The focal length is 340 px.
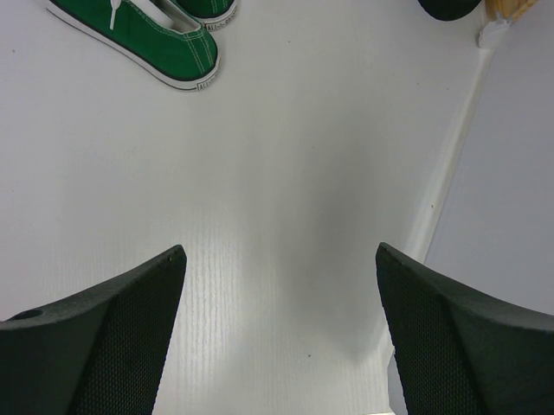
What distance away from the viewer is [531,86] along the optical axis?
0.383 metres

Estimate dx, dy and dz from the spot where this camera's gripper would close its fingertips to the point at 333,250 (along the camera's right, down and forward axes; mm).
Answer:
(54, 24, 197)

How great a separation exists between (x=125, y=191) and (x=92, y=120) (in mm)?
81

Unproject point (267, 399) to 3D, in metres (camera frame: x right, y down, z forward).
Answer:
(-0.014, 0.186, 0.327)

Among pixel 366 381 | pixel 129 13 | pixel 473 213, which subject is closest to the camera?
pixel 129 13

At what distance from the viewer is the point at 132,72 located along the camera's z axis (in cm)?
34.7

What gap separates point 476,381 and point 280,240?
275 mm

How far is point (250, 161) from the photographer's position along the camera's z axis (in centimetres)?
34.8

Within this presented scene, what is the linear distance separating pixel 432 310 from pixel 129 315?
0.084 metres

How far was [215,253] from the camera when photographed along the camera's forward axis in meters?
0.336

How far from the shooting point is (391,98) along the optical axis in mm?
367

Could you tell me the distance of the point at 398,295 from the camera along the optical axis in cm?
11.8

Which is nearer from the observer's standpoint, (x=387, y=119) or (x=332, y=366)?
(x=332, y=366)

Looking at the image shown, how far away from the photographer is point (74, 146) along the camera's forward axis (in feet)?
1.101

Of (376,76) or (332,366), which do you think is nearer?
(332,366)

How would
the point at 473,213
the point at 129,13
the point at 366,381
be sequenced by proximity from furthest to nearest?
the point at 473,213 > the point at 366,381 > the point at 129,13

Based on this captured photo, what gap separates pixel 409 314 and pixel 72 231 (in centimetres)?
32.9

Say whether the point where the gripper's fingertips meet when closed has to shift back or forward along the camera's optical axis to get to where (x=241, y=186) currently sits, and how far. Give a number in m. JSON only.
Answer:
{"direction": "forward", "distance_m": 0.195}

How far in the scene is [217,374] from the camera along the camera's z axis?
1.066 feet

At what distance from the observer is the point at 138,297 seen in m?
0.101

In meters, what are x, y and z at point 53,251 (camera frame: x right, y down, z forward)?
(-0.221, 0.041, 0.324)

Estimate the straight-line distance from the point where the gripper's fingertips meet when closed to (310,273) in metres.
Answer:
0.200

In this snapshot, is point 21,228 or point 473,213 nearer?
point 21,228

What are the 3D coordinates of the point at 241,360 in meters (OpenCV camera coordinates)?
(-0.040, 0.147, 0.328)

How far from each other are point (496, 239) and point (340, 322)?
0.192 meters

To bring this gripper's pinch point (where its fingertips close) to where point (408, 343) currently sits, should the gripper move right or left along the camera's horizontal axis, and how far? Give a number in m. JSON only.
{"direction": "right", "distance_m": 0.043}

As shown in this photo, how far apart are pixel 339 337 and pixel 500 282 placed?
183 mm
